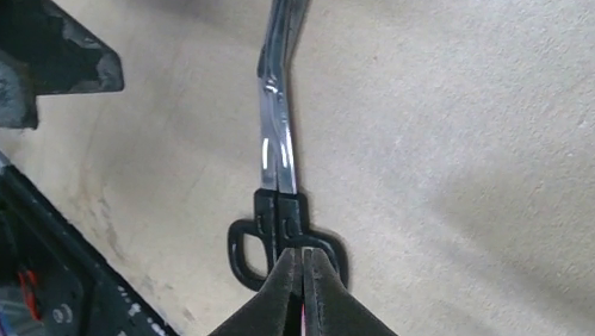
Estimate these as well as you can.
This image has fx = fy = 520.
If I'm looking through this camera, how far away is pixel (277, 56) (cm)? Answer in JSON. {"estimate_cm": 20.3}
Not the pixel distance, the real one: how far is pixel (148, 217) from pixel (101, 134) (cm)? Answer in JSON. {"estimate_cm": 5.7}
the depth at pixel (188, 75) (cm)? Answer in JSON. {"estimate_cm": 24.3}
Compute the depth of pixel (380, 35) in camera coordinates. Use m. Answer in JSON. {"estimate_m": 0.178}
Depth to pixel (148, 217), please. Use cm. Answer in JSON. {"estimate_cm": 28.5}
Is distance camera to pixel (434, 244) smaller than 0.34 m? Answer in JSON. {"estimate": true}
